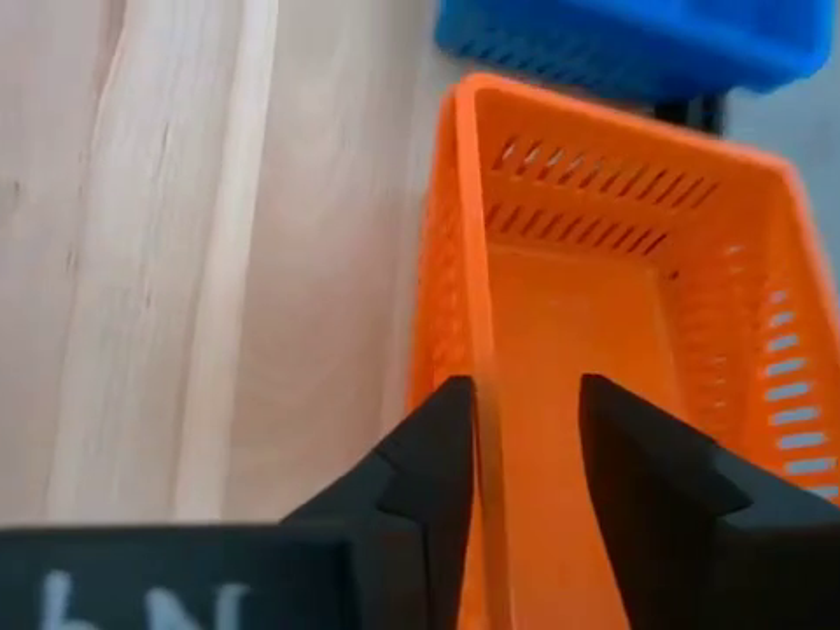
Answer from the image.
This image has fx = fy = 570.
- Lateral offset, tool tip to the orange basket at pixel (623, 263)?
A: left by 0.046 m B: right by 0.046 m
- B
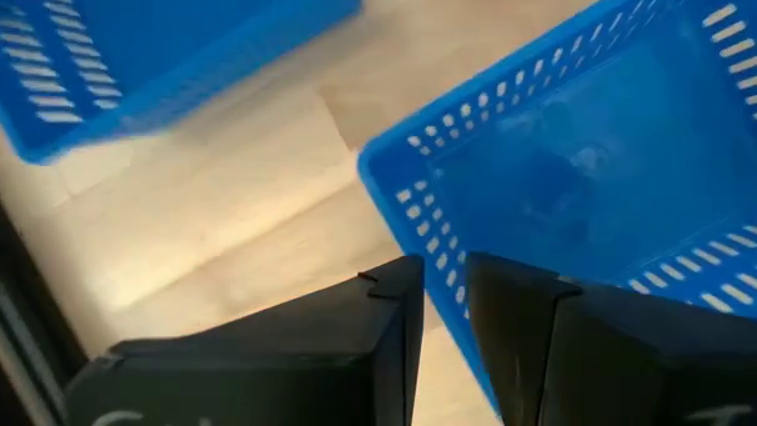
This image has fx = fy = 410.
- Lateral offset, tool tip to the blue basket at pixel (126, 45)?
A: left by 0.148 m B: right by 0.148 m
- A
